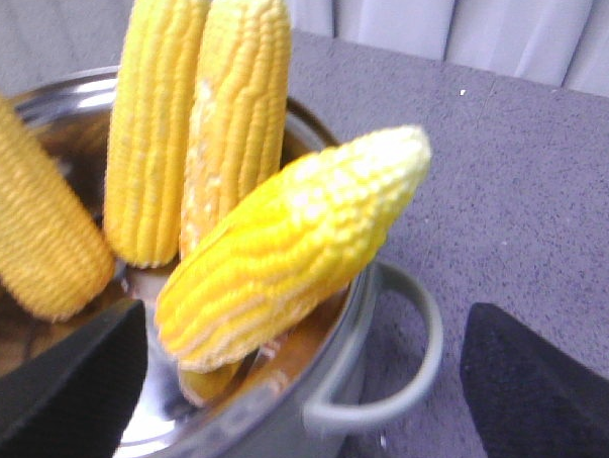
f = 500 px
[request] what is distance between the point at (x=181, y=46) and the point at (x=180, y=254)
Use inches. No need to be exact.
[reply] Just about 5 inches.
[request] Please report the distance between the lens and the point at (x=180, y=254). Use inches. No need to be exact.
[reply] The point at (x=180, y=254) sits about 12 inches away.
[request] the depth at the point at (x=197, y=350)? Use inches. No need to be exact.
[reply] About 8 inches.
[request] closer one? the point at (x=181, y=46) / the point at (x=106, y=417)
[reply] The point at (x=106, y=417) is nearer.
